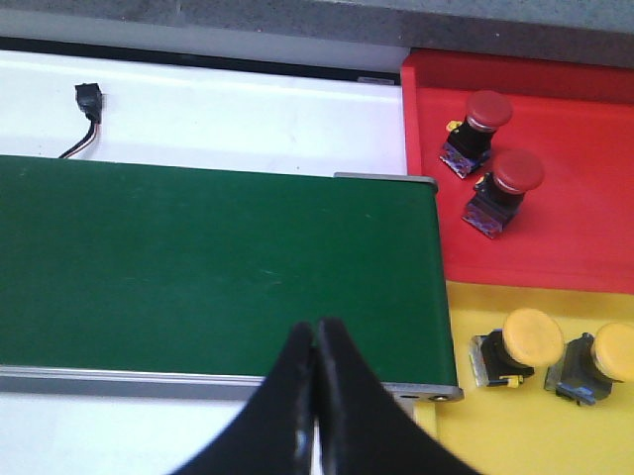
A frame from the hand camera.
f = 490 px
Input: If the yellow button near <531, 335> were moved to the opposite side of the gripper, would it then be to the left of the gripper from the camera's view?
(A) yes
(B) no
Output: A
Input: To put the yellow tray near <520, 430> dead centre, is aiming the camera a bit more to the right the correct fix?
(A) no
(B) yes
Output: B
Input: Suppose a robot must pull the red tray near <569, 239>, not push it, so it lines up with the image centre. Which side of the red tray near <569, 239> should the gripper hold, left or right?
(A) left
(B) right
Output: A
